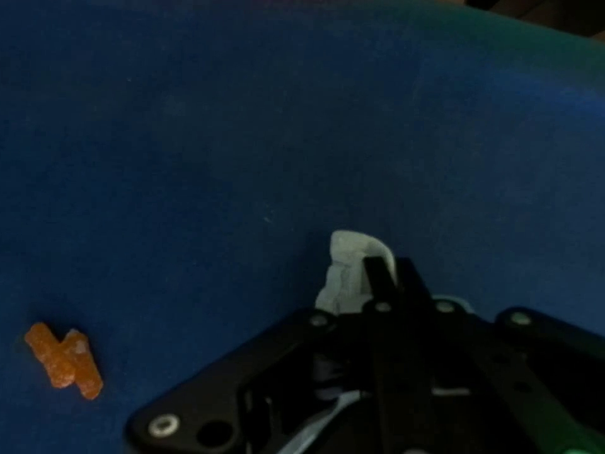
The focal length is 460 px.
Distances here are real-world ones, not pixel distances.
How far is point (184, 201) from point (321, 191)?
60mm

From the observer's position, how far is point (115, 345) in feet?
0.70

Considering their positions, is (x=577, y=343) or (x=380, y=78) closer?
(x=577, y=343)

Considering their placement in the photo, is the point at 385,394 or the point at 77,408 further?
the point at 77,408

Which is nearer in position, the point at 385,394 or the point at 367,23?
the point at 385,394

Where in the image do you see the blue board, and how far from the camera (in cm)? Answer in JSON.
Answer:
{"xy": [561, 60], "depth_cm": 18.5}

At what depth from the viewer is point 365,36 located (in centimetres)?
18.8

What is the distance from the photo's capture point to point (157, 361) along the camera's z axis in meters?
0.21

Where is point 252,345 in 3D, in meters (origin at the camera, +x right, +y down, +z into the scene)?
(-0.012, 0.028, 0.109)

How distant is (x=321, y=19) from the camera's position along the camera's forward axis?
18.7cm

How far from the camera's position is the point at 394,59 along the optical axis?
0.620 feet

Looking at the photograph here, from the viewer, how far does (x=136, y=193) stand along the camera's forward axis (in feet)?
0.67

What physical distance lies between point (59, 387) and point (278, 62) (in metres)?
0.17

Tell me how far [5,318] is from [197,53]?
14.9cm

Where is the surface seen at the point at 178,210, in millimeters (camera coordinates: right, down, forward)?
(-54, -7, 203)

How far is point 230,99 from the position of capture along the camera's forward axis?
19.5 centimetres

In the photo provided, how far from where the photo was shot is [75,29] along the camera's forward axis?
194 mm

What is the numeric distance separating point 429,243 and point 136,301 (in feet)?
0.44
